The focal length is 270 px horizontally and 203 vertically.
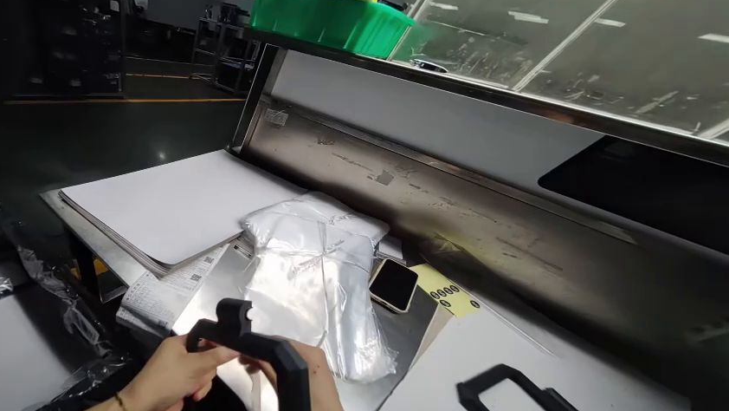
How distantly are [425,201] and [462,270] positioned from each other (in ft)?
0.717

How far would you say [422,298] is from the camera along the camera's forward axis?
0.629 meters

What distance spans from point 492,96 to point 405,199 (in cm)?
33.3

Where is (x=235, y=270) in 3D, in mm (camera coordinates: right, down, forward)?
(-213, 155, 447)

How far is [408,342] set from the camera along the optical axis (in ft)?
1.665

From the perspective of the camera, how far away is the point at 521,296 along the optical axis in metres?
0.777

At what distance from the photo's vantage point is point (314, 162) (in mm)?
749

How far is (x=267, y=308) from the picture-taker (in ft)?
1.309

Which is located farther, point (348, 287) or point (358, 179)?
point (358, 179)

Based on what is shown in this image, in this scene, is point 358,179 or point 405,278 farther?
point 358,179

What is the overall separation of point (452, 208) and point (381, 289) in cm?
28.8

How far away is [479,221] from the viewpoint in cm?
72.9

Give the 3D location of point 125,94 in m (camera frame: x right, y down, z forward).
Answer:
(-2.653, -1.799, 2.417)

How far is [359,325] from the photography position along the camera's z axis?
461mm

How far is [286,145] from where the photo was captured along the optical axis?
752 mm

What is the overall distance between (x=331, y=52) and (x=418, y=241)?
1.906 ft

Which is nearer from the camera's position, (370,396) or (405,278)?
(370,396)

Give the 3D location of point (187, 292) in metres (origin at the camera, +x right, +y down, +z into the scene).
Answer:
(-0.250, 0.179, 0.351)

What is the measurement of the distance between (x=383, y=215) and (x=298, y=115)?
40.1 cm

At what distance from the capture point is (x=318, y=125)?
0.711m

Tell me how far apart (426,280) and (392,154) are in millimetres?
363
